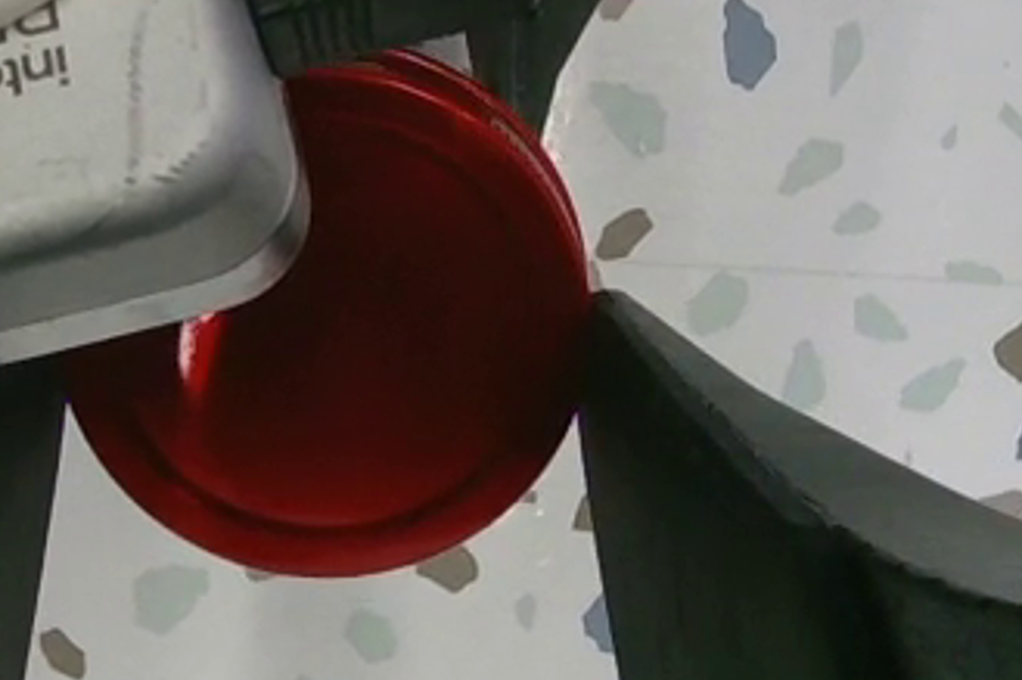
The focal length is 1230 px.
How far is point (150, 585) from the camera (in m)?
0.28
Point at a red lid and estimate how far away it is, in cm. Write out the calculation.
Position in the image: (340, 426)
Edges: (203, 544), (530, 134)
Size in pixels = √((530 - 203)² + (544 - 134)²) = 524 px
Real size ≈ 6.2 cm
Distance = focal length × real size / size in pixels = 1230 × 6.2 / 524 = 14.6 cm
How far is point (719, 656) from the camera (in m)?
0.10
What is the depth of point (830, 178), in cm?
26.2
